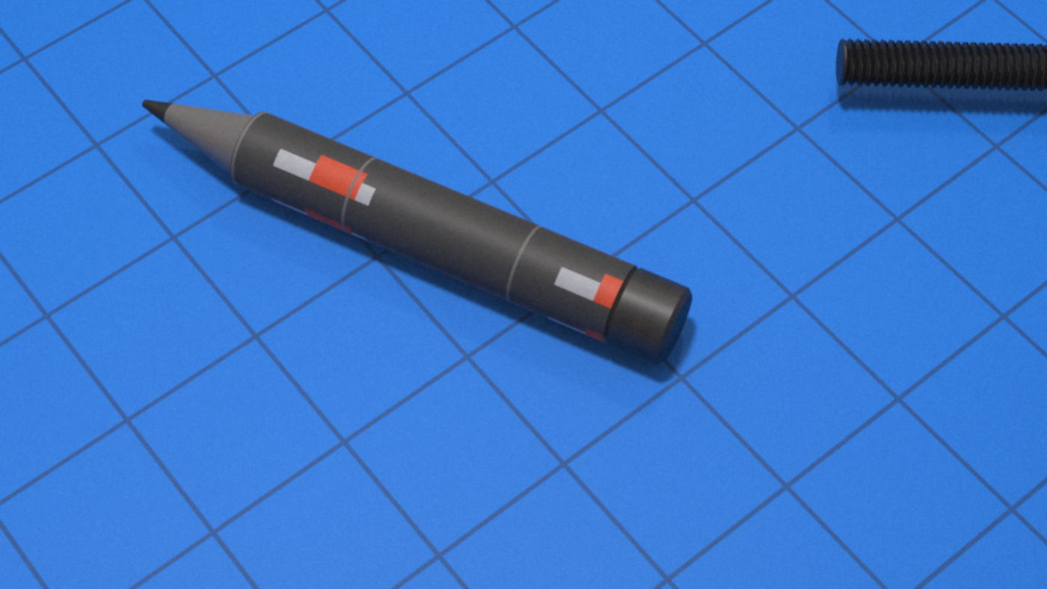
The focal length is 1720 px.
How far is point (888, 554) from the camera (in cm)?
30.8
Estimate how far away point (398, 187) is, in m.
0.330
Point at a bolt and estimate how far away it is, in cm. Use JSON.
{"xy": [941, 64], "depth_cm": 35.0}
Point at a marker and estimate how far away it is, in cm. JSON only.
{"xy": [440, 228], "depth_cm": 32.6}
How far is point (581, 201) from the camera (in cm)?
34.7
